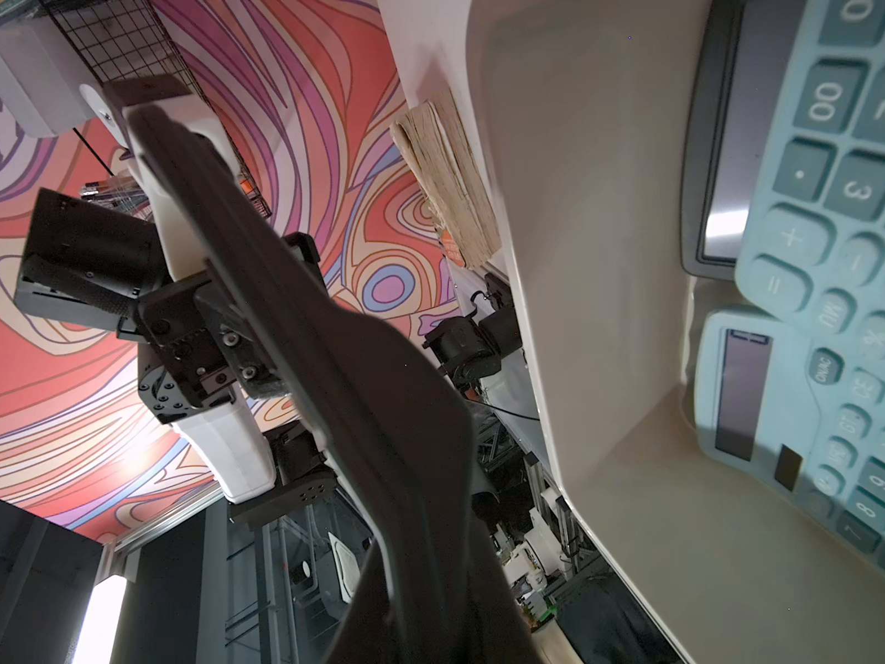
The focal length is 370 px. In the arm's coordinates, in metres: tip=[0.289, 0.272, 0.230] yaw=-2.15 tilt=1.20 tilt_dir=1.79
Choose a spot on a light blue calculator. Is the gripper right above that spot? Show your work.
Light blue calculator: pixel (864, 243)
Spot straight below the gripper: (872, 263)
Error right in the image ≈ -0.007 m
Error up in the image ≈ 0.003 m
Image right, in the arm's axes = (cos(yaw), sin(yaw)) = (cos(-2.15), sin(-2.15)) = (-0.547, -0.837)
Image up, in the arm's axes = (-sin(yaw), cos(yaw)) = (0.837, -0.547)
Move = error right × image right + error up × image up = -0.007 × (-0.547, -0.837) + 0.003 × (0.837, -0.547) = (0.006, 0.004) m
New position = tip + move = (0.289, 0.272) + (0.006, 0.004) = (0.295, 0.276) m
Distance to move = √(0.006² + 0.004²) = 0.007 m
Lined up (within 0.02 m)? 0.007 < 0.02, so yes
